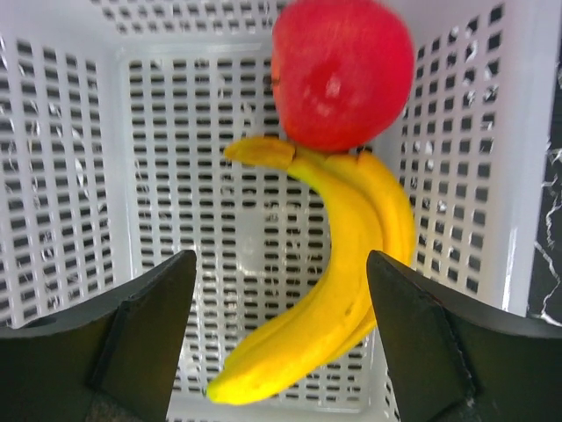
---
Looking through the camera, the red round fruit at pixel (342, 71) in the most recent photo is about 15 centimeters away.
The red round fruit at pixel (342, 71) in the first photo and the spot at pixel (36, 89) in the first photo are 16 centimeters apart.
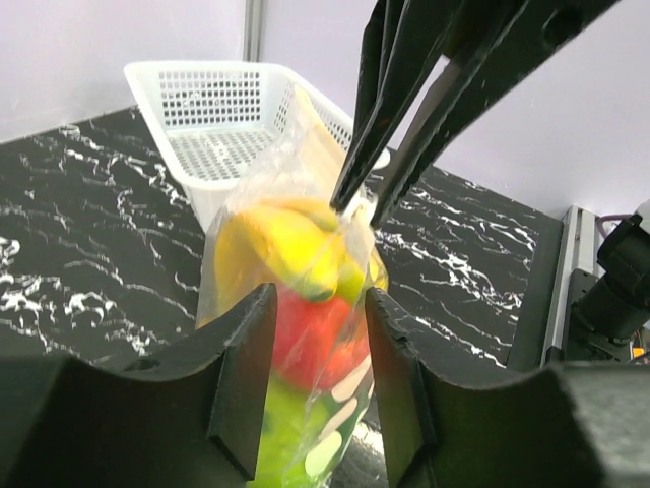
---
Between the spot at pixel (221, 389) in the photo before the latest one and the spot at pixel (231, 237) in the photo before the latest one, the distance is 10 centimeters.
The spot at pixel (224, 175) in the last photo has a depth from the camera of 58 centimeters.
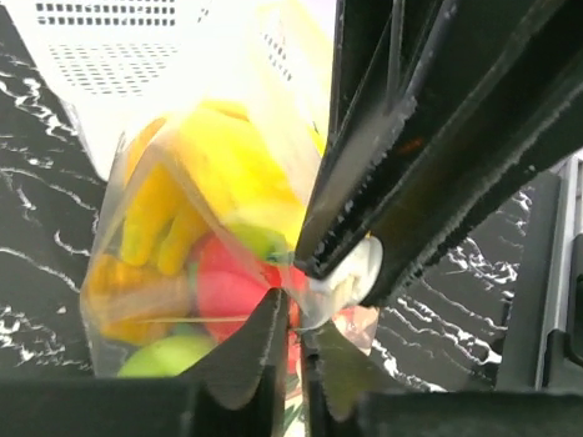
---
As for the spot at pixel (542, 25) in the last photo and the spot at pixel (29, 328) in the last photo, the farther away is the spot at pixel (29, 328) in the last photo.
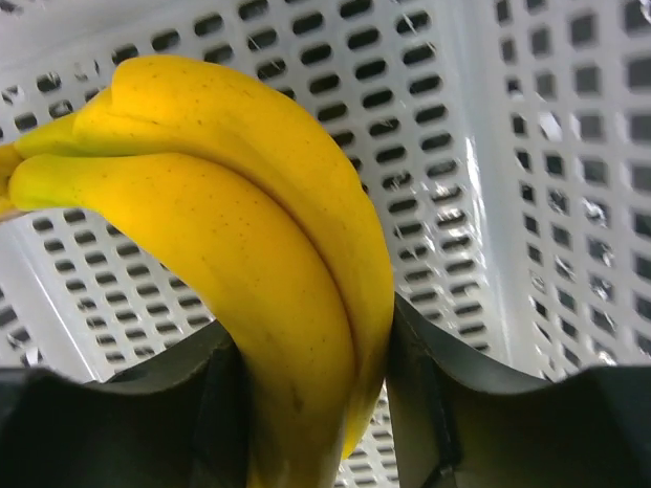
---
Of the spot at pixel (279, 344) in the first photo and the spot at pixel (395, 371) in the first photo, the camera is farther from the spot at pixel (279, 344) in the first photo.
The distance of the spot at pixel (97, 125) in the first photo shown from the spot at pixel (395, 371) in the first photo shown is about 22 centimeters.
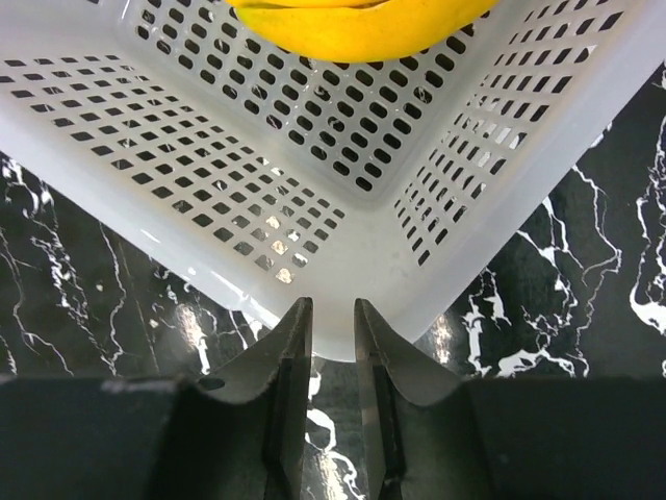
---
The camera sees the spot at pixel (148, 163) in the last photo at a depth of 18 centimeters.
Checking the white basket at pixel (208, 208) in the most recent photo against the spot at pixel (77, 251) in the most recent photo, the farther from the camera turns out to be the spot at pixel (77, 251) in the most recent photo.
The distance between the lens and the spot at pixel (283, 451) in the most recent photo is 9 centimeters.
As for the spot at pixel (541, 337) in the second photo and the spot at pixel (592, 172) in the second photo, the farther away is the spot at pixel (592, 172) in the second photo.
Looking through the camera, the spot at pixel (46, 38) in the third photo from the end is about 57 centimeters away.
